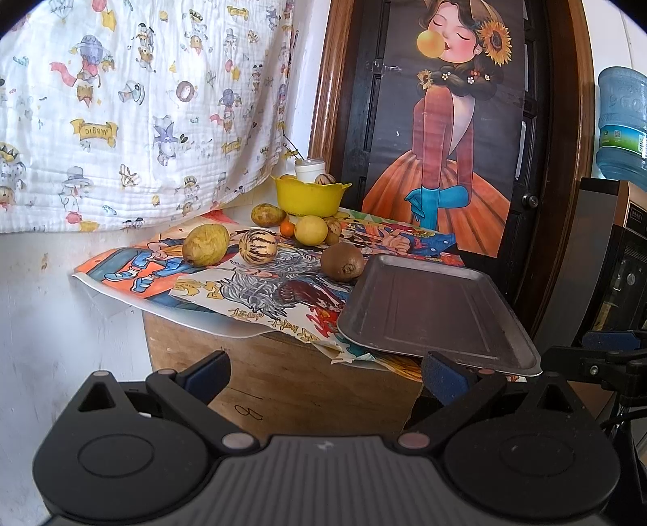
Shove the white jar at (306, 168) toward the girl at (428, 185): does it go left or right in this picture?
right
After the wrist spins the camera half a turn around its viewing axis, where would the girl at (428, 185) be relative to the striped melon at (257, 245): left or right?
left
Would pulling the comic-print cloth at (138, 114) to the left bring it closer to the centre of the photo?
no
If a pan meant to centre the comic-print cloth at (138, 114) went the wrong way, which edge of the view would the comic-print cloth at (138, 114) drift toward, left or right?
left
